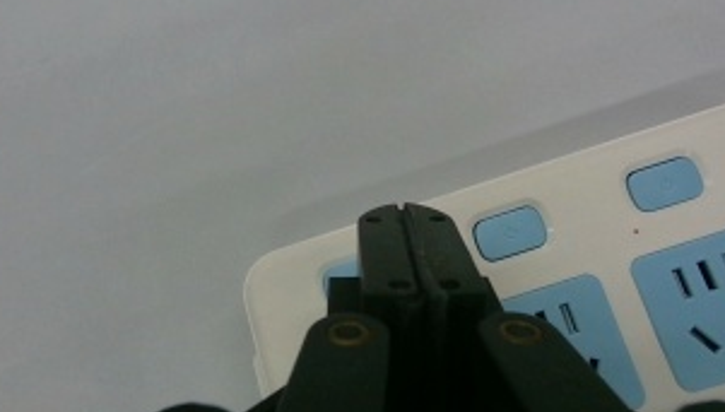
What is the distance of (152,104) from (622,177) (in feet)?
0.521

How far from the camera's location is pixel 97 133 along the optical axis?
19.3 centimetres

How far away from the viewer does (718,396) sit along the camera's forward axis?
0.124 meters

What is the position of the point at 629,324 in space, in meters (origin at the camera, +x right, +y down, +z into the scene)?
(0.066, 0.029, 0.129)

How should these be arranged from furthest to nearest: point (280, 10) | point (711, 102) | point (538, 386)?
1. point (280, 10)
2. point (711, 102)
3. point (538, 386)

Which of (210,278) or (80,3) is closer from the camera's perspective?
(210,278)

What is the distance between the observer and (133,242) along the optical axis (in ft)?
0.598

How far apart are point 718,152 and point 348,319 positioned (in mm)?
117

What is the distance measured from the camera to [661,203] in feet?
0.442

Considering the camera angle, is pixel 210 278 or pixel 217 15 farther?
pixel 217 15

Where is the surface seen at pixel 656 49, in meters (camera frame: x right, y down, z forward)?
(0.098, -0.052, 0.175)

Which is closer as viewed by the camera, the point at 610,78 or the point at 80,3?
the point at 610,78

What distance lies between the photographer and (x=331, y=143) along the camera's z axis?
0.595ft

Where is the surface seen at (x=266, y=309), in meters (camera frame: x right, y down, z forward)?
(-0.026, 0.028, 0.142)

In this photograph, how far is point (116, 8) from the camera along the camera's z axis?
0.669ft

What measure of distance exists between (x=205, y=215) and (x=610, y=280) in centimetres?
12.8

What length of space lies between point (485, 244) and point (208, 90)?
0.116m

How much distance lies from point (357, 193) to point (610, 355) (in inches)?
3.51

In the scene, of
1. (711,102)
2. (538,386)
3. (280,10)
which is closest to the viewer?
(538,386)

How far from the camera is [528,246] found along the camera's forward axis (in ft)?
0.448

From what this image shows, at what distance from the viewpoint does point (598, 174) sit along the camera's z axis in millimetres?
138

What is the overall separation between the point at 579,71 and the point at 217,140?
12.7 cm

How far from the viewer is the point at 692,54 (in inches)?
6.81
